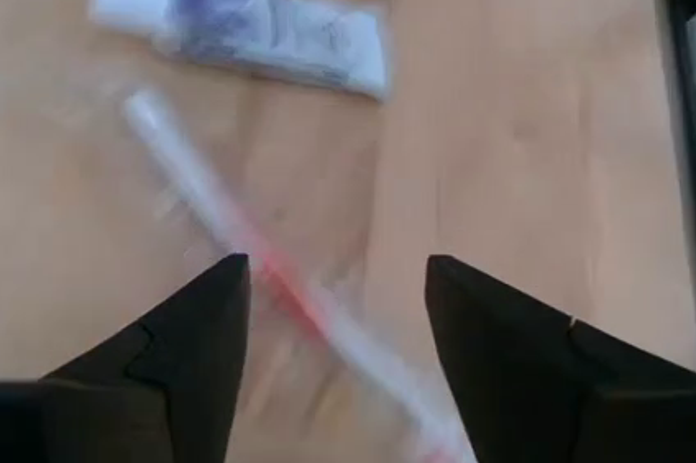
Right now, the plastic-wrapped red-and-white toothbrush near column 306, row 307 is 0.053 metres from the gripper tips.
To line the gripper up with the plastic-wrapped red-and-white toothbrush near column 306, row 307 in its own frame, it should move 0.006 metres to the left and 0.032 metres down.
